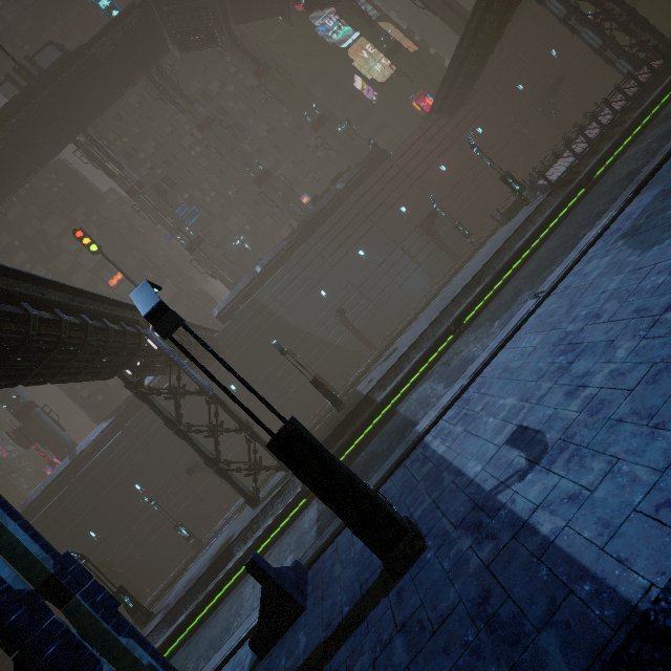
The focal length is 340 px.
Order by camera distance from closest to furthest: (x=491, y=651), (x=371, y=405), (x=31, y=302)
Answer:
(x=491, y=651) < (x=31, y=302) < (x=371, y=405)

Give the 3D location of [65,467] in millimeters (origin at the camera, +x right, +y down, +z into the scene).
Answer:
(-24644, 12011, 30625)

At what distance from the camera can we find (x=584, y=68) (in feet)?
116

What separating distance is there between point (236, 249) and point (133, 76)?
65.9ft

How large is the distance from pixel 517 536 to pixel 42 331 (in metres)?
14.3

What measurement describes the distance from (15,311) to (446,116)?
1510 inches

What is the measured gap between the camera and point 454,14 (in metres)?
31.9

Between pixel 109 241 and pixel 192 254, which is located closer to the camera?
pixel 192 254

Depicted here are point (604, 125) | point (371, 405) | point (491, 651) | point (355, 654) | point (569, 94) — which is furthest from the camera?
point (569, 94)

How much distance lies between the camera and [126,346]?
16203 millimetres

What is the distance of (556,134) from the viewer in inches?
1368

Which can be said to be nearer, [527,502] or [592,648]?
[592,648]

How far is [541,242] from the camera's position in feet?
52.7

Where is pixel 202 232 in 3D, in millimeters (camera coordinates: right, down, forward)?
(-16640, -12957, 42094)

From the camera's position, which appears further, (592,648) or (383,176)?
(383,176)

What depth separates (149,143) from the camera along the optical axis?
44.5m

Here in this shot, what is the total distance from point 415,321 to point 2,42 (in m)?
64.0

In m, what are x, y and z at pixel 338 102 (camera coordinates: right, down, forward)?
(0.38, -33.44, 48.09)

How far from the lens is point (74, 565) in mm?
5605

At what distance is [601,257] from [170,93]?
46853 mm

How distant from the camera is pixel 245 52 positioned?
126ft

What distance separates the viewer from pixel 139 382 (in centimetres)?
1900

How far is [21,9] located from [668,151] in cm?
7284
